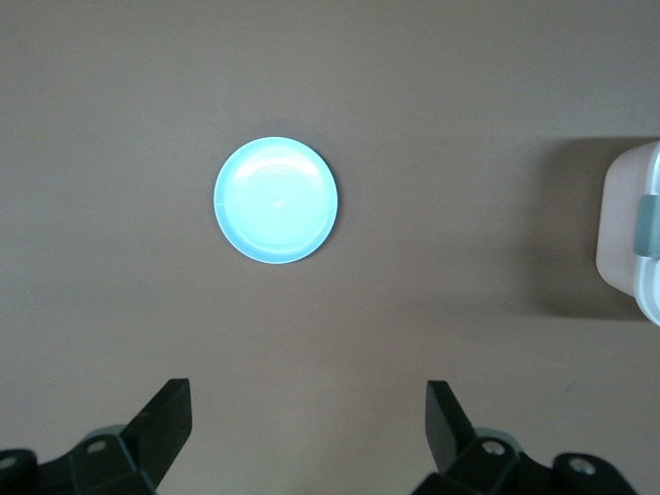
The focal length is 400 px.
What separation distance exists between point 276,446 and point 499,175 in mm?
554

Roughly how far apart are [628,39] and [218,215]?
0.61m

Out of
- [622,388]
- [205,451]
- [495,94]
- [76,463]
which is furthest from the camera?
[205,451]

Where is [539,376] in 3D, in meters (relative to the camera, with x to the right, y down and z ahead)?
(0.315, 0.190, 0.605)

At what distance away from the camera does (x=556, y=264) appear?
0.58 meters

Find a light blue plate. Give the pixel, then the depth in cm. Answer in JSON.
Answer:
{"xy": [277, 200], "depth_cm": 60.0}

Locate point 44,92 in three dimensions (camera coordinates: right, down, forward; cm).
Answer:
(-45.0, -24.9, 61.8)

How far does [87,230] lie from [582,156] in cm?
75.9

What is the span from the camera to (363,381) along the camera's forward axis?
2.077 ft

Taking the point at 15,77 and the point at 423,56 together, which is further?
the point at 15,77

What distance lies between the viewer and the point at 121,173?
0.62 meters

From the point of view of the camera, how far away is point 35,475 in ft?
0.33

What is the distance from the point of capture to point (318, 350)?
633mm

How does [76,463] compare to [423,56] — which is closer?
[76,463]

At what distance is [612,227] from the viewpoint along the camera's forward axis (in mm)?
515

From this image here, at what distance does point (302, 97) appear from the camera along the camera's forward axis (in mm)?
581

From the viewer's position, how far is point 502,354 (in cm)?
60.5

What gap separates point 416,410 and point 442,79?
500 mm
